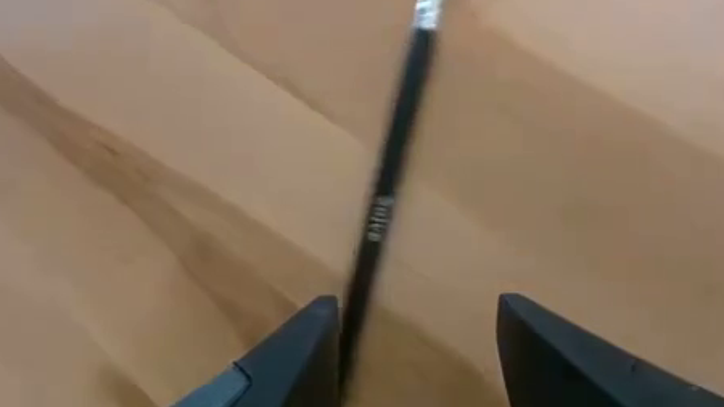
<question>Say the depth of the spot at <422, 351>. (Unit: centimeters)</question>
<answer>Approximately 11.7 centimeters.</answer>
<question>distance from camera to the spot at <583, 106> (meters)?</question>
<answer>Approximately 0.120 meters.</answer>
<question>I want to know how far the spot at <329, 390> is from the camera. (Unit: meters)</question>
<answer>Approximately 0.089 meters.</answer>
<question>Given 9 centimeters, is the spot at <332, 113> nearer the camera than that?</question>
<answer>No.</answer>
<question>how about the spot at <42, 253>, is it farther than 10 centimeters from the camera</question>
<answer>Yes.</answer>
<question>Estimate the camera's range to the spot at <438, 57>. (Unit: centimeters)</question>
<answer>Approximately 13.6 centimeters.</answer>
